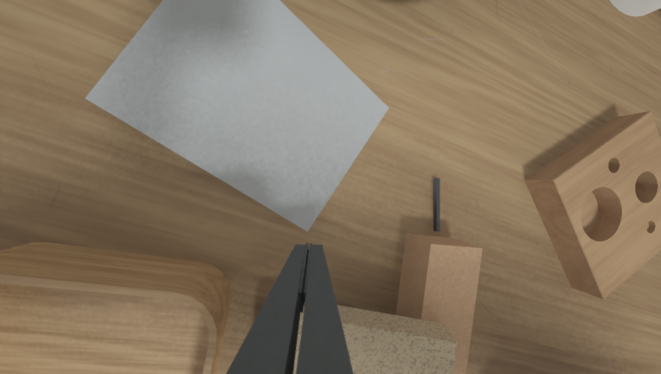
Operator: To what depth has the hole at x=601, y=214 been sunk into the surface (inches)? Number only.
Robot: 0.5
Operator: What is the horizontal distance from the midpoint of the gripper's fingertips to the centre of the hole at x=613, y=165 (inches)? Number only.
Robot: 8.0
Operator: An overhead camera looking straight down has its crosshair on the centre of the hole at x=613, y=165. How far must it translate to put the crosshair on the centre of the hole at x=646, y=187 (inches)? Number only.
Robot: 1.3
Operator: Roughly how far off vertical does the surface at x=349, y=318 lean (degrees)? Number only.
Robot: 0
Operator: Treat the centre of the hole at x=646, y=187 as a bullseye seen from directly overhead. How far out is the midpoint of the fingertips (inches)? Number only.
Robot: 9.1
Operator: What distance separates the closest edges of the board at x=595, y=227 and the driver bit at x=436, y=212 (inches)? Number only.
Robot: 2.6
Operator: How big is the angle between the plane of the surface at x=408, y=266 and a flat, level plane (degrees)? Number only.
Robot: 90
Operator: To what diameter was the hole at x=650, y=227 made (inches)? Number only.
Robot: 0.3
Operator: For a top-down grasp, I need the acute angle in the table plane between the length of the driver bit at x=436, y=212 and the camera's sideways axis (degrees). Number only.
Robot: 89
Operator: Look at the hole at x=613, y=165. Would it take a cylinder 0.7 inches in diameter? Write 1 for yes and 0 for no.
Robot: 0
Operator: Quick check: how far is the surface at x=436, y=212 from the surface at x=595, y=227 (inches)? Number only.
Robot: 4.9
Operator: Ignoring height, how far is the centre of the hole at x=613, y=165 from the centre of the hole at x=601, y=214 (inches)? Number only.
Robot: 1.3
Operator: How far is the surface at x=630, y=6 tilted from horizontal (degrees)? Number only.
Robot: 90
